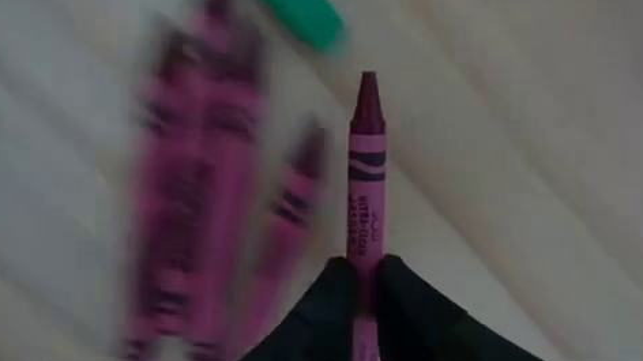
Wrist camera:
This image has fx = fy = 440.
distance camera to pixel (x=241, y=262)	0.118 metres
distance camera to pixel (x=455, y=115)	0.114 metres
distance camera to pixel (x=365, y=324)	0.103 metres
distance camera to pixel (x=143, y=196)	0.113 metres
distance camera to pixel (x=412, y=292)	0.084 metres
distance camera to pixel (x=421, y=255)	0.121 metres
